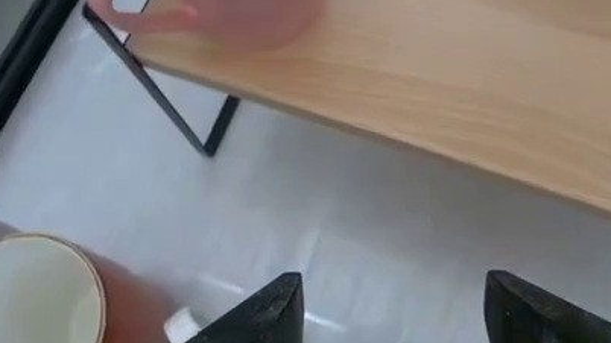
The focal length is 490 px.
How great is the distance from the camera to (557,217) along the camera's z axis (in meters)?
0.365

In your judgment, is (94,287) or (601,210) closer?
(601,210)

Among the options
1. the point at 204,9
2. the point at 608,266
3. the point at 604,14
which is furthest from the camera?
the point at 608,266

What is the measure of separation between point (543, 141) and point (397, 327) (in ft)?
0.600

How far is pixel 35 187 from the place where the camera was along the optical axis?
428mm

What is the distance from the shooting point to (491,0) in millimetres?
263

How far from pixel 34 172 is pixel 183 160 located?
0.413 feet

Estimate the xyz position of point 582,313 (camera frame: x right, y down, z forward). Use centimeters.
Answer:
(4.6, 2.3, 7.6)

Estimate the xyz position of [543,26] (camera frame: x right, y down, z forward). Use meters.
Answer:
(0.125, -0.076, 0.254)

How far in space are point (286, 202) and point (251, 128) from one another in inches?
2.85

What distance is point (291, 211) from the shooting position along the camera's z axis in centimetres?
39.6

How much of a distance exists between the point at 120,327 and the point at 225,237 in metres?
0.124

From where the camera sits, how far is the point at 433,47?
0.257 metres

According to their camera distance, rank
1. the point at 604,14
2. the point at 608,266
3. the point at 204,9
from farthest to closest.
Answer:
the point at 608,266, the point at 604,14, the point at 204,9

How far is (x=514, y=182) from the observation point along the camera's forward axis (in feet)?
0.762

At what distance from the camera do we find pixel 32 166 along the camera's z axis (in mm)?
434

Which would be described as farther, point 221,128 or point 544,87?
point 221,128

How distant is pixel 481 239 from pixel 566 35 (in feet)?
0.557

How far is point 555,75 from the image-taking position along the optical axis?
244 mm

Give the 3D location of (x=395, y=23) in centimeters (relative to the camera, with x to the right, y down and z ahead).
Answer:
(4.9, -7.8, 26.4)

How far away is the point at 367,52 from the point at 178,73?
0.101 meters

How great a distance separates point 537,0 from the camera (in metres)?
0.260
